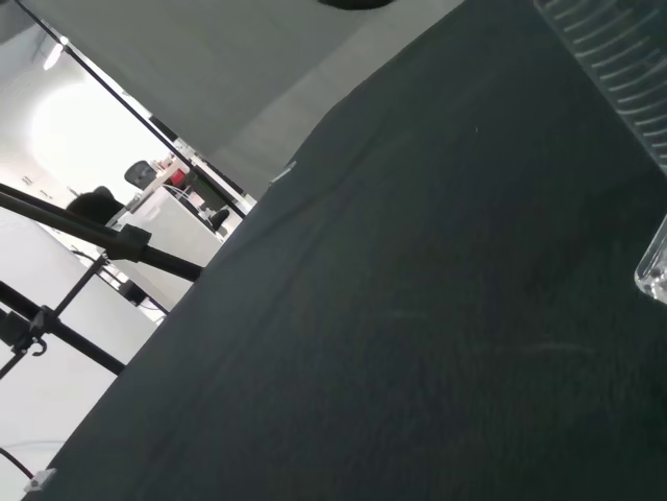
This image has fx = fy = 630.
distance camera to pixel (x=356, y=48) ... 74.9 inches
which farther pixel (x=539, y=251) vs the ribbed tube @ (x=615, y=62) ... pixel (x=539, y=251)
Euclidean the ribbed tube @ (x=615, y=62)–pixel (x=608, y=351) ... 2.9 inches
pixel (x=401, y=349) farther than pixel (x=608, y=351) by ... 3.0 inches
